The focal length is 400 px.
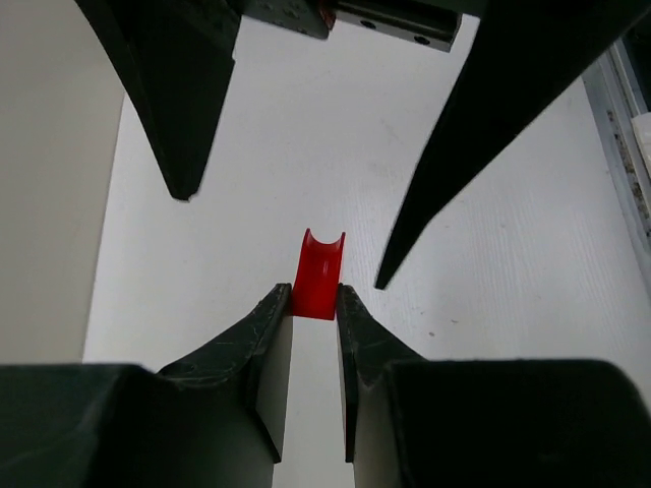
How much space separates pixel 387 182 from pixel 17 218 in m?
0.469

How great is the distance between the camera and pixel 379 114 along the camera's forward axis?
0.537 metres

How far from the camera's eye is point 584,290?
0.400 meters

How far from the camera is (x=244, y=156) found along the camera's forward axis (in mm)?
586

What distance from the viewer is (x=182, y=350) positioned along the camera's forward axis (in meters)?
0.519

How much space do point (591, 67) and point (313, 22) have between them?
1.564 ft

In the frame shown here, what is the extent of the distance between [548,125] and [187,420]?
52.8 cm

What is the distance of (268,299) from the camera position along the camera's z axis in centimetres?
12.6

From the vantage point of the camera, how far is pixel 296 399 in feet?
0.349

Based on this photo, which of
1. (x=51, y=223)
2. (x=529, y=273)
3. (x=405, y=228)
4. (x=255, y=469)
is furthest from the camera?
(x=51, y=223)

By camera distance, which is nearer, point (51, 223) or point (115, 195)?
point (51, 223)

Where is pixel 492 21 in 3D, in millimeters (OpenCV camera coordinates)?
(30, -42, 72)

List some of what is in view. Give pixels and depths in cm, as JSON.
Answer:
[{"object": "red brick", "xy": [318, 272], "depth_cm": 14.3}, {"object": "white table", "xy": [305, 153], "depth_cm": 55.4}]

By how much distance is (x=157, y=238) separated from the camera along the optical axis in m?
0.589

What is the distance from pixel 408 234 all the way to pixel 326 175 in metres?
0.420

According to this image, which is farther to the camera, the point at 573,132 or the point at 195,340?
the point at 195,340

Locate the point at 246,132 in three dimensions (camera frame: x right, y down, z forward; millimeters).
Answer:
(-123, -176, 599)

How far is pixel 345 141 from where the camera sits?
21.25 inches
